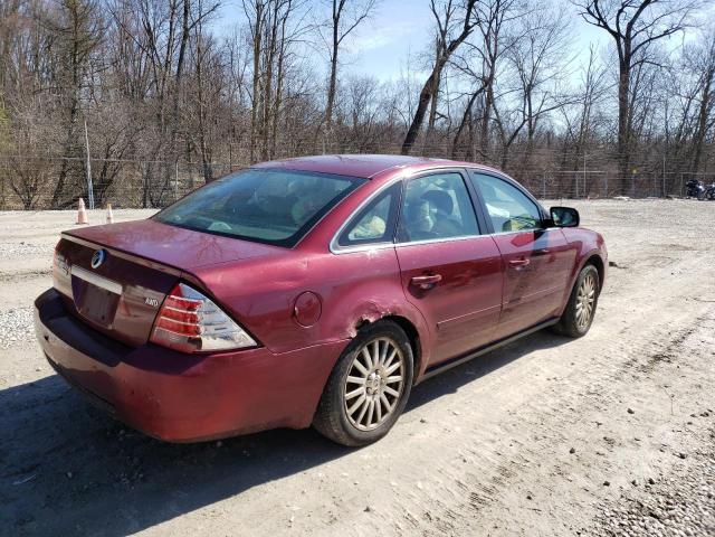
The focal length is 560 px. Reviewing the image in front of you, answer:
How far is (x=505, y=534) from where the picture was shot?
2.57 metres

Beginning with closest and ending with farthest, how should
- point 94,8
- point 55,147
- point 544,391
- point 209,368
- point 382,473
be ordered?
1. point 209,368
2. point 382,473
3. point 544,391
4. point 55,147
5. point 94,8

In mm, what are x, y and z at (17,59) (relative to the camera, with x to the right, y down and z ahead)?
(-17170, -10516, 28406)

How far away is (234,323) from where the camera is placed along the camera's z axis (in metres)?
2.54

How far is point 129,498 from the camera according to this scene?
2.68 m

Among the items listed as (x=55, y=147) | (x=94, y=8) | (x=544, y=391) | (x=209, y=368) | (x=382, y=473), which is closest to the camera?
(x=209, y=368)

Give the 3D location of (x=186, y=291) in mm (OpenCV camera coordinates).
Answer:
(-759, 101, 2492)

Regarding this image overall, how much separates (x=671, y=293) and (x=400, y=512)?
6.17 meters

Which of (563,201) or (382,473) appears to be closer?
(382,473)

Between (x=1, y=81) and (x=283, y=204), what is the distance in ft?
94.8

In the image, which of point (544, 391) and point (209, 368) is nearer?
point (209, 368)

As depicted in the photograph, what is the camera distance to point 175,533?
247 centimetres

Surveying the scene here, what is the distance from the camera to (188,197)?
4.04 meters

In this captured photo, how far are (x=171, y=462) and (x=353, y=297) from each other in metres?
1.31

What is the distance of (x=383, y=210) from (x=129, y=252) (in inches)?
57.5

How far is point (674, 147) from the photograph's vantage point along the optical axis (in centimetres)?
3694

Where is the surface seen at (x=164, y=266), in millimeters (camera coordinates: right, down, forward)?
(-884, -8, 2582)

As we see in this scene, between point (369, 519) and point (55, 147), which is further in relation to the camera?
point (55, 147)

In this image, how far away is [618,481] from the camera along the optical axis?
302 centimetres

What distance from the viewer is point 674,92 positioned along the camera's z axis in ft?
121

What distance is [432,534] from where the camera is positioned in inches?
100

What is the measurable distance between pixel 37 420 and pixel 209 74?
25.3 metres

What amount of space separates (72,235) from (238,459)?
1.60 meters
